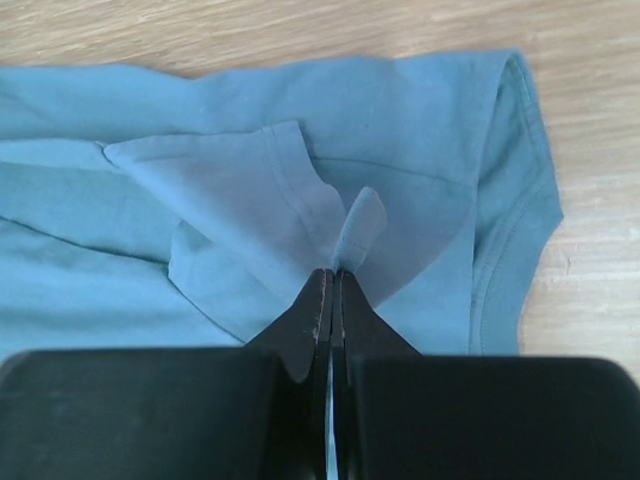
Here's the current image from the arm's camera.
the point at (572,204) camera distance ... 26.0 cm.
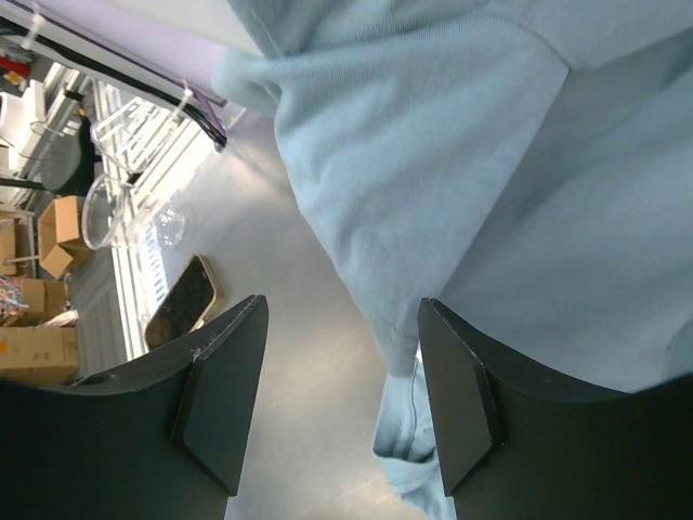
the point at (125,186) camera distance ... 66.4 cm.
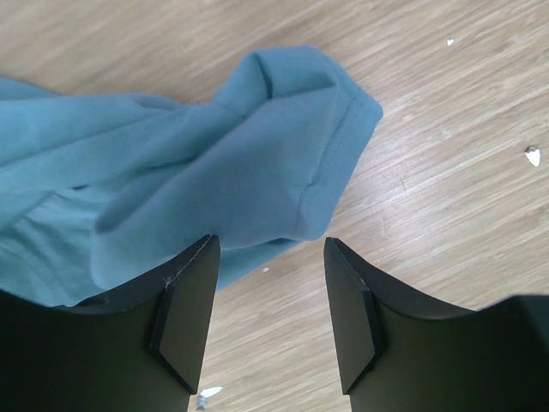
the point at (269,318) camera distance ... 23.6 cm.
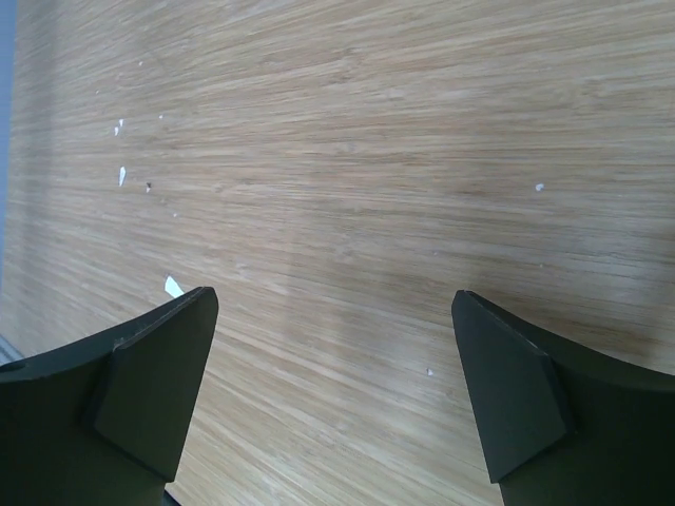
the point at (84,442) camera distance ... 7.5 cm.
